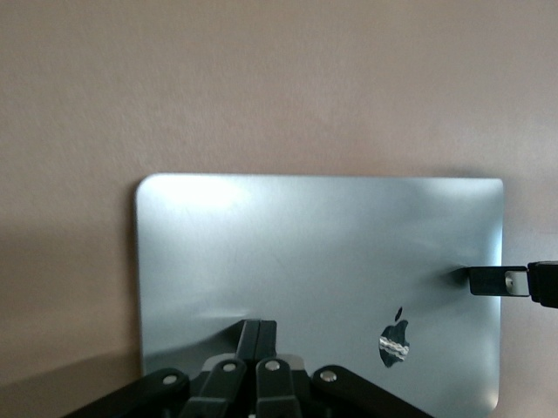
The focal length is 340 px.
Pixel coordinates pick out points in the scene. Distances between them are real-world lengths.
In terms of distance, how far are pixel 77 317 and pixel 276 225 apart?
9.4 cm

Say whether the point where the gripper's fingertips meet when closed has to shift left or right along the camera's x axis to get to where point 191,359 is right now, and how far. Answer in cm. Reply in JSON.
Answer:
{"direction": "left", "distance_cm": 3.0}

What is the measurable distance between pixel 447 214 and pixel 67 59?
0.251m

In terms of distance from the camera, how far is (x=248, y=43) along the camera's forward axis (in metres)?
0.163

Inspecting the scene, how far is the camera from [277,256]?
174 mm

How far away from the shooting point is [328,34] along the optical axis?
0.190 metres

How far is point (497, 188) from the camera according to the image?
0.297 meters

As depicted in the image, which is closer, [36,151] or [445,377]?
[36,151]

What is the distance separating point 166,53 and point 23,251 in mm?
95

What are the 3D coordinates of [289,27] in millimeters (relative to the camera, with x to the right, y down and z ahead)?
(4, -97, 176)

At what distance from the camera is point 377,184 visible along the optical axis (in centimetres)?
21.3

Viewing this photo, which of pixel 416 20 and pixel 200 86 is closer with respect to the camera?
pixel 200 86

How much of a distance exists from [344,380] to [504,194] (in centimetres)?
29.0

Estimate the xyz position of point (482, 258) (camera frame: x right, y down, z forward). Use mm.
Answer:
(171, 39, 286)

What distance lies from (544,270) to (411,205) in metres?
0.097

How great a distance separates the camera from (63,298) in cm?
12.7

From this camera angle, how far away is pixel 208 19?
152mm

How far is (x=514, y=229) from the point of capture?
0.331 meters

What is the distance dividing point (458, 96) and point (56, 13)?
263 mm

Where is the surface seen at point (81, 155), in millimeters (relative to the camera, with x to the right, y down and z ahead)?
(-76, -22, 128)

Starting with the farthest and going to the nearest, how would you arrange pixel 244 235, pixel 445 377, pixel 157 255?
pixel 445 377
pixel 244 235
pixel 157 255

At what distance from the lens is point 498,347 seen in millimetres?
314

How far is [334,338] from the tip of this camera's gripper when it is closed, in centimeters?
5.5

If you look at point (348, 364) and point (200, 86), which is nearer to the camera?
point (200, 86)

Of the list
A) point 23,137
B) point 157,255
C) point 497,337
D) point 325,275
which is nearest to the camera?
point 23,137

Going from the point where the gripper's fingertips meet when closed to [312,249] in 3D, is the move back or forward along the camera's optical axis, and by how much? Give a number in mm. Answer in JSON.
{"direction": "forward", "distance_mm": 22}

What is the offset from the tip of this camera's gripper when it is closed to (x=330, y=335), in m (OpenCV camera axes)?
(0.039, 0.010, 0.032)
